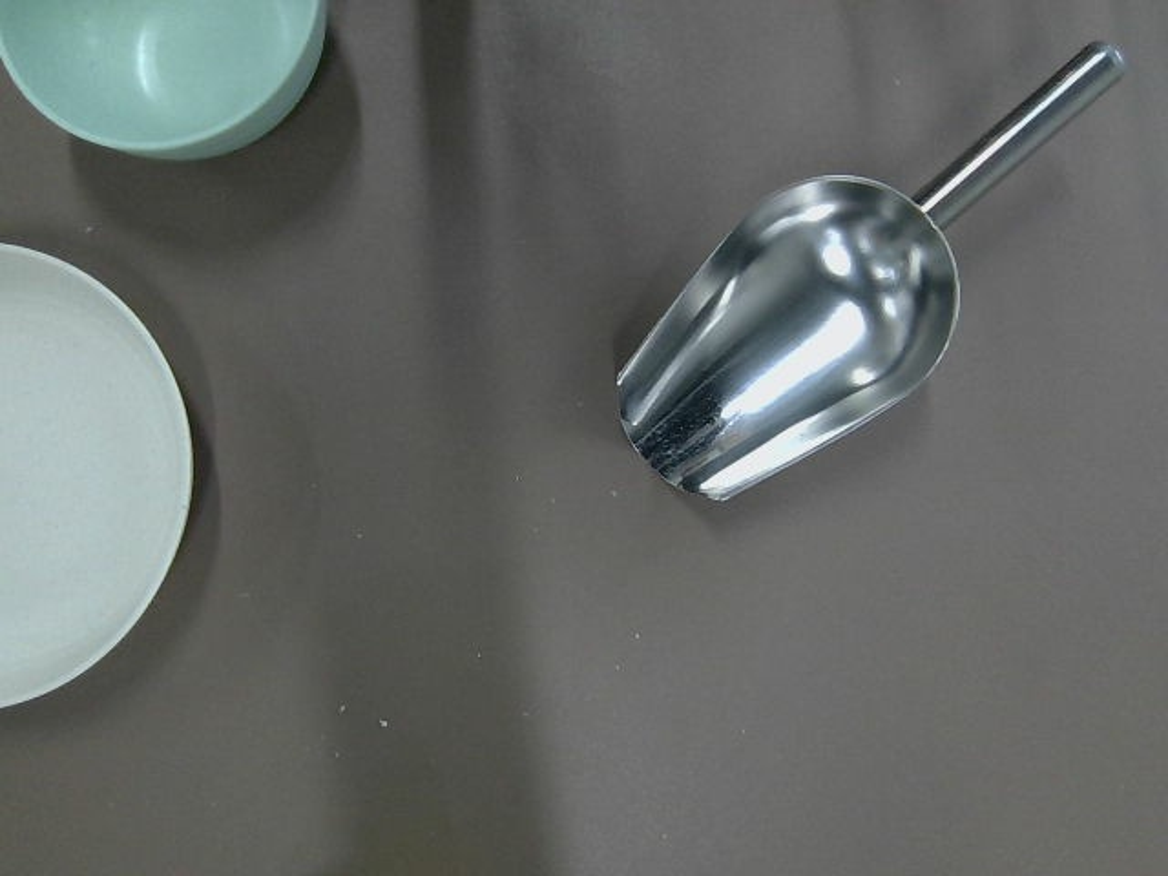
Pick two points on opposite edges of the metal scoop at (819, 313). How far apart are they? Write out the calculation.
Actual span ≈ 24.1 cm
Edge pixels: (660, 474), (1089, 44)
Span in the image = √((1089 − 660)² + (474 − 44)²) = 607 px
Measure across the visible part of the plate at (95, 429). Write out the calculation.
Actual span ≈ 16.1 cm
Edge pixels: (95, 281), (95, 661)
Span in the image = 661 − 281 = 380 px
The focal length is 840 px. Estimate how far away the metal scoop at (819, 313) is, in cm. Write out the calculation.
Distance = focal length × actual span / span in the image = 840 × 24.1 / 607 = 33.4 cm
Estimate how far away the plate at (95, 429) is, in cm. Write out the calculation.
Distance = focal length × actual span / span in the image = 840 × 16.1 / 380 = 35.6 cm
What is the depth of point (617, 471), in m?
0.376
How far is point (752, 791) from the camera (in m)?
0.367
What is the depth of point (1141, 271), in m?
0.375
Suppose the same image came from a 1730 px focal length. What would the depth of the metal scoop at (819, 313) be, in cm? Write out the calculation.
Distance = focal length × actual span / span in the image = 1730 × 24.1 / 607 = 68.7 cm
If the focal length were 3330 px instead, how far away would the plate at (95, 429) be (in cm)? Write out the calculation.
Distance = focal length × actual span / span in the image = 3330 × 16.1 / 380 = 141.1 cm
